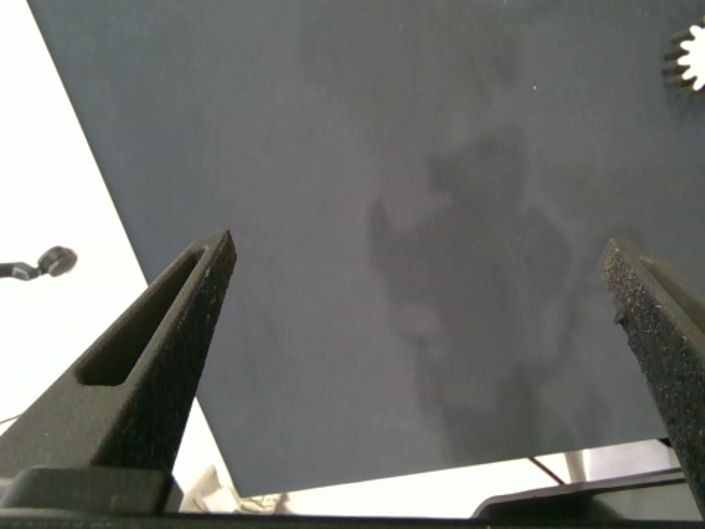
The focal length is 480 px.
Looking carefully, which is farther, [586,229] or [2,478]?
[586,229]

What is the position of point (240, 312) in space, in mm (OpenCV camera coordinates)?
(-87, 37, 375)

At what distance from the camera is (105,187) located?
37.5cm

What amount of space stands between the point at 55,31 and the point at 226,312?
9.28 inches

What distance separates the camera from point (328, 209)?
0.338 m

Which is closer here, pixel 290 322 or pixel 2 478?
pixel 2 478

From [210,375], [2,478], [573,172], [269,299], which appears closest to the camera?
[2,478]

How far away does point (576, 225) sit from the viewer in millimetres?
301

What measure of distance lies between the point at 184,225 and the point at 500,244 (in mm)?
232

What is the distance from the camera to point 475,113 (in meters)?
0.298

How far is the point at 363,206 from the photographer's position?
331 mm

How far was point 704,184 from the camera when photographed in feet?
0.908

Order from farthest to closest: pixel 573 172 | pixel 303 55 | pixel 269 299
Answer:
pixel 269 299
pixel 303 55
pixel 573 172

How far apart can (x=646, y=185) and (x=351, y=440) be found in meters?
0.281

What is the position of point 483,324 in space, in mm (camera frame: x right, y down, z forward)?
(93, 42, 333)

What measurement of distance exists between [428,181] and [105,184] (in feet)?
0.807

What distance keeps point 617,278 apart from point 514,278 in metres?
0.211

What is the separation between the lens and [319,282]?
1.162 ft

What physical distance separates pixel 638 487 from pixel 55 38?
0.550 metres

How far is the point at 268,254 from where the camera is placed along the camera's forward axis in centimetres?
35.7

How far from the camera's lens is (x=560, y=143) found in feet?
0.953

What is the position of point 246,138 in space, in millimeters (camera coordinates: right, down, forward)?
(-74, -88, 337)

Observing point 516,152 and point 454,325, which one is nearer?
point 516,152
